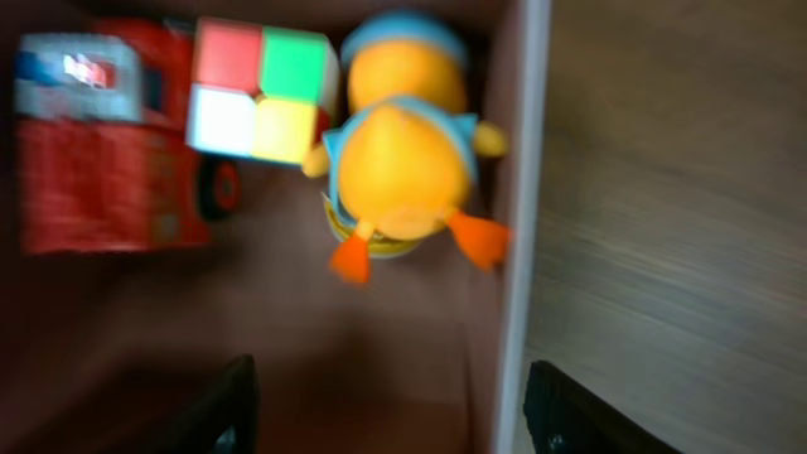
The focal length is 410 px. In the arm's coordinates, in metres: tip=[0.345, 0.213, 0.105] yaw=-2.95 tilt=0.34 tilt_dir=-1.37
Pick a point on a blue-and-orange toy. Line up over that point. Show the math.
Blue-and-orange toy: pixel (399, 159)
Going straight down, the gripper lands at: (401, 272)
Gap right in the image ~ -0.001 m
Gap up in the image ~ 0.052 m
Image right, in the arm's axes = (cos(yaw), sin(yaw)) = (cos(-2.95), sin(-2.95)) = (-0.982, -0.190)
Image up, in the arm's axes = (-sin(yaw), cos(yaw)) = (0.190, -0.982)
Move = gap right * image right + gap up * image up = -0.001 * (-0.982, -0.190) + 0.052 * (0.190, -0.982) = (0.011, -0.051) m
New position = tip + move = (0.345, 0.213) + (0.011, -0.051) = (0.356, 0.162) m
Distance to move = sqrt(0.011**2 + (-0.051)**2) = 0.052 m
Lined up before the move (within 0.02 m)? 0.052 >= 0.02, so no
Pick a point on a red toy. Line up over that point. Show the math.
Red toy: pixel (124, 191)
Going straight down, the gripper lands at: (401, 272)
Gap right in the image ~ -0.103 m
Gap up in the image ~ 0.042 m
Image right, in the arm's axes = (cos(yaw), sin(yaw)) = (cos(-2.95), sin(-2.95)) = (-0.982, -0.190)
Image up, in the arm's axes = (-sin(yaw), cos(yaw)) = (0.190, -0.982)
Move = gap right * image right + gap up * image up = -0.103 * (-0.982, -0.190) + 0.042 * (0.190, -0.982) = (0.109, -0.022) m
New position = tip + move = (0.345, 0.213) + (0.109, -0.022) = (0.454, 0.191) m
Distance to move = sqrt(0.109**2 + (-0.022)**2) = 0.111 m
Lined up before the move (within 0.02 m)? 0.111 >= 0.02, so no
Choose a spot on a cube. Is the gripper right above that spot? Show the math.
Cube: pixel (265, 96)
Going straight down, the gripper lands at: (401, 272)
Gap right in the image ~ -0.054 m
Gap up in the image ~ 0.080 m
Image right, in the arm's axes = (cos(yaw), sin(yaw)) = (cos(-2.95), sin(-2.95)) = (-0.982, -0.190)
Image up, in the arm's axes = (-sin(yaw), cos(yaw)) = (0.190, -0.982)
Move = gap right * image right + gap up * image up = -0.054 * (-0.982, -0.190) + 0.080 * (0.190, -0.982) = (0.068, -0.068) m
New position = tip + move = (0.345, 0.213) + (0.068, -0.068) = (0.413, 0.145) m
Distance to move = sqrt(0.068**2 + (-0.068)**2) = 0.096 m
Lined up (within 0.02 m)? 0.096 >= 0.02, so no
